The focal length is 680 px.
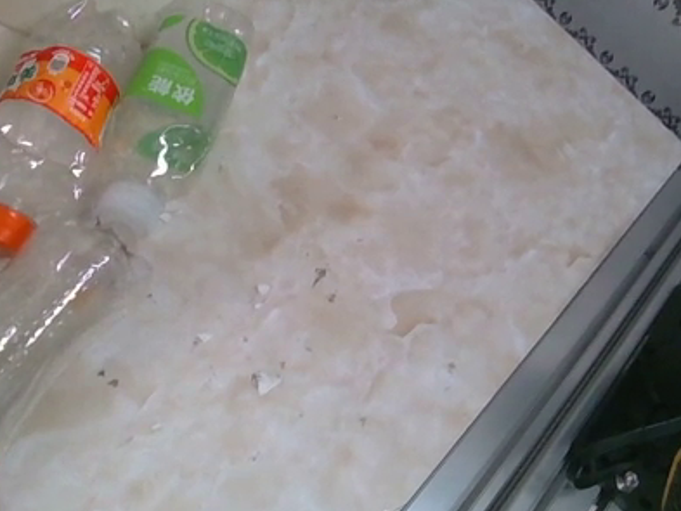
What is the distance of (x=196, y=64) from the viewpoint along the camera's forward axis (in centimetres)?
39.3

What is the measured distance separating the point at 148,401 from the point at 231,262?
0.314ft

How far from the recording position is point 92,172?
373 mm

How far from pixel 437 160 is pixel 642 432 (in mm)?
227

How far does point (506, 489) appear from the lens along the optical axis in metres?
0.411

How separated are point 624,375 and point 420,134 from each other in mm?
222

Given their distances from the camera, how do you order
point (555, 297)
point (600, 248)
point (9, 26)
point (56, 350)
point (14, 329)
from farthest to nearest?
point (600, 248), point (555, 297), point (9, 26), point (56, 350), point (14, 329)

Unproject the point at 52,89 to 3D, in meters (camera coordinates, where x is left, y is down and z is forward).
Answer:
(0.152, -0.088, 0.352)

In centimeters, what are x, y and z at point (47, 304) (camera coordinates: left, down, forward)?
(13.9, 2.3, 32.0)

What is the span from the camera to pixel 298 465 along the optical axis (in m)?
0.370

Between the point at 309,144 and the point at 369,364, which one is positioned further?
the point at 309,144

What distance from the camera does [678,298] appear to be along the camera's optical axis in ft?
1.721

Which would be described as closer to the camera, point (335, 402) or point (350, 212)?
point (335, 402)

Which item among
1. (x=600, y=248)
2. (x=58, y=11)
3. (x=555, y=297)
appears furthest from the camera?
(x=600, y=248)

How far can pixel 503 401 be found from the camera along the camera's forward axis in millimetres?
435

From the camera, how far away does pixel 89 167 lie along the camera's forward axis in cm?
37.0

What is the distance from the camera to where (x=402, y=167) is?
1.614ft

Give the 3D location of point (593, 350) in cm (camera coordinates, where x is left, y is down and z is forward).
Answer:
(-17.6, 6.6, 48.3)

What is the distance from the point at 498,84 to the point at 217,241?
11.64 inches

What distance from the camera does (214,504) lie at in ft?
1.132

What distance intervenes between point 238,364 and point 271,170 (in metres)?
0.135

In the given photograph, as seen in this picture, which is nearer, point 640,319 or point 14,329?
point 14,329

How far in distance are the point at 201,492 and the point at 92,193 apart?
169 mm
